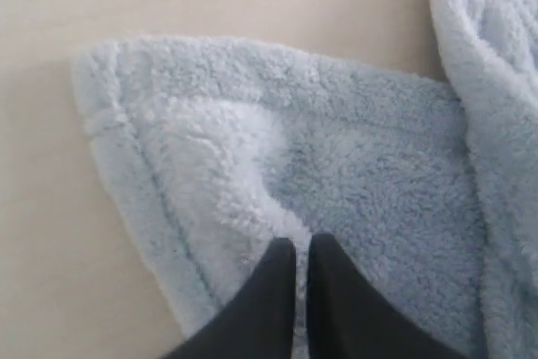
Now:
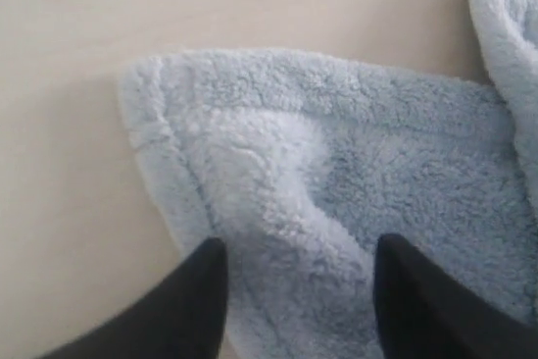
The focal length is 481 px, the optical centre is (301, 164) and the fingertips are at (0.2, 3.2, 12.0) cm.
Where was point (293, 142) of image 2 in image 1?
[251, 133]
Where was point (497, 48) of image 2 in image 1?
[453, 46]
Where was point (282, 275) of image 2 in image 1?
[235, 263]
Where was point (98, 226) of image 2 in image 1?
[51, 213]
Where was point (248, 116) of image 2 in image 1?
[206, 105]
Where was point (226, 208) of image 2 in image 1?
[181, 197]
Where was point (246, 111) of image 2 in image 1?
[204, 100]
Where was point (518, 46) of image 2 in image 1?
[473, 44]
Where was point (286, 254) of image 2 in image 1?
[239, 244]
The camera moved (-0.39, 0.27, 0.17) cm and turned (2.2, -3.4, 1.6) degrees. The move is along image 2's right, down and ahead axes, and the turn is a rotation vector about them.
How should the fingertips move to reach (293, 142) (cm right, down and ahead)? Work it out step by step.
In image 1: (251, 133)
Lens distortion: small
With the camera's turn undone = (251, 133) rotated by (-2.2, 3.4, -1.6) degrees = (279, 153)
Shift in x = 279 - 293 = -14 px
Pixels from centre = 279 - 301 = -22 px
Depth = (focal length * move right - pixels from centre * move ahead) / shift = (481 * (-0.39) - (-22) * 0.17) / (-14) = (-187.59 - (-3.74)) / (-14) = -183.85 / (-14) = 13.1 cm
Right of the camera = (x - centre x) * depth / focal length = (293 - 301) * 13.1 / 481 = -0.2 cm
Down from the camera = (y - centre y) * depth / focal length = (142 - 164) * 13.1 / 481 = -0.6 cm
Offset = (right, down, depth) - fingertips = (-0.2, -0.6, 13.1) - (0.2, 3.2, 12.0) = (-0.4, -3.8, 1.1) cm
Between the fingers? no
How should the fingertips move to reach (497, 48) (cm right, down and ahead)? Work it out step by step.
In image 1: (453, 46)
Lens distortion: small, but there's too little parallax to triangulate reliably
Depth by eye ≈ 14.5 cm
Right of the camera = (x - centre x) * depth / focal length = (497 - 301) * 14.5 / 481 = 5.9 cm
Down from the camera = (y - centre y) * depth / focal length = (48 - 164) * 14.5 / 481 = -3.5 cm
Offset = (right, down, depth) - fingertips = (5.9, -3.5, 14.5) - (0.2, 3.2, 12.0) = (5.7, -6.7, 2.5) cm
Between the fingers? no
